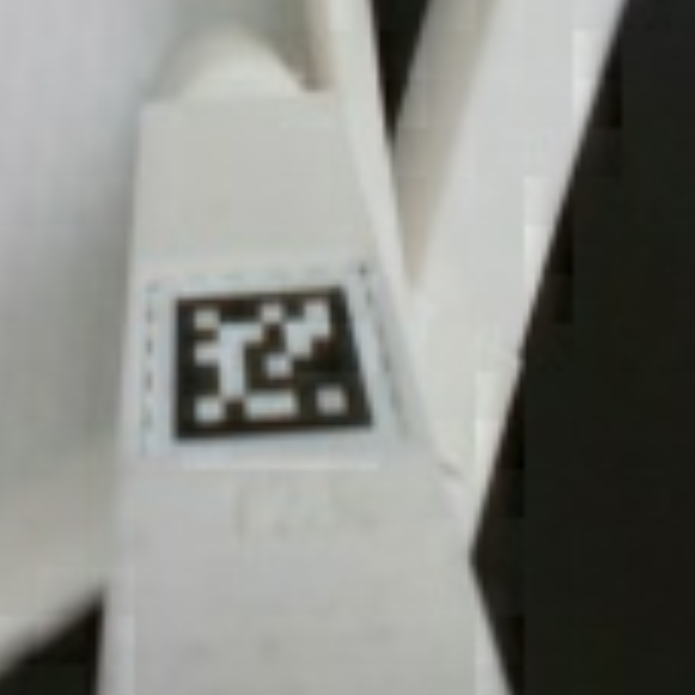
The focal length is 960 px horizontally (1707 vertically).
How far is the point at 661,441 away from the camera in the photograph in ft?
0.722

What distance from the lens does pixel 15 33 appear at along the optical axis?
170mm

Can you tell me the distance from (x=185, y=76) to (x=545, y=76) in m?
0.064

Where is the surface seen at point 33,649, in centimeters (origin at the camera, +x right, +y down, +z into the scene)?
(-6.5, 3.5, 19.4)

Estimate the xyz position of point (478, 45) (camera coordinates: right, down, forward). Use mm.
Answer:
(22, -29, 166)

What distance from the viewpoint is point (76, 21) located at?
0.172m

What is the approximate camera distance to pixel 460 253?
0.555 feet

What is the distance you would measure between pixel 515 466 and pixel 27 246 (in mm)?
106

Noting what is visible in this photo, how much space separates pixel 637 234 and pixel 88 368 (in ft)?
0.377

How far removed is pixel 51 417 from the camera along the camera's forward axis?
0.183 metres

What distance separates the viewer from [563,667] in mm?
224

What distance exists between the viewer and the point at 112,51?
6.87 inches

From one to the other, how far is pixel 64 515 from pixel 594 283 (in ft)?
0.370

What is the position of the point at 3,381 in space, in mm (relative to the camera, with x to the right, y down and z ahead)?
(-66, 4, 180)

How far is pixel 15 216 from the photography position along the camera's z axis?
175 millimetres

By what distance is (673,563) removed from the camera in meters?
0.226

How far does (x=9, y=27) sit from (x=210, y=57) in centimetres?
3.7

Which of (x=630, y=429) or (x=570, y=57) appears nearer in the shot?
(x=570, y=57)

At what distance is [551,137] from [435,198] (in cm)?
2.0
